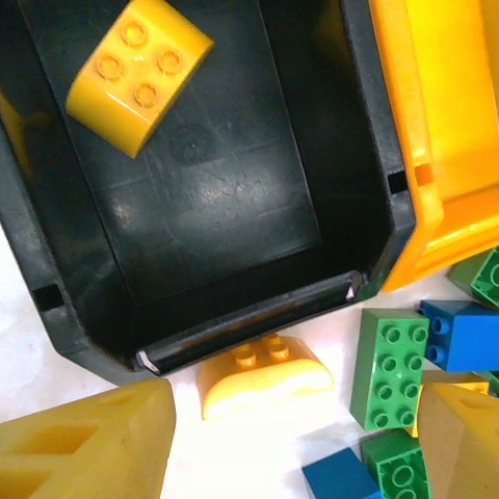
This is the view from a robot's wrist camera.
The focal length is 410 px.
From this vantage point, how far off is the green lego at x=394, y=335?
1) 22 cm
2) 31 cm
1
From this vantage point, how far off is the blue brick at x=470, y=333?
1) 22 cm
2) 13 cm
1
From this vantage point, how far off is the yellow lego at x=137, y=70?
1) 25 cm
2) 16 cm
2
Looking at this picture, how long is the green lego at x=394, y=335?
1) 7 cm
2) 4 cm
3) 12 cm
4) 2 cm
1
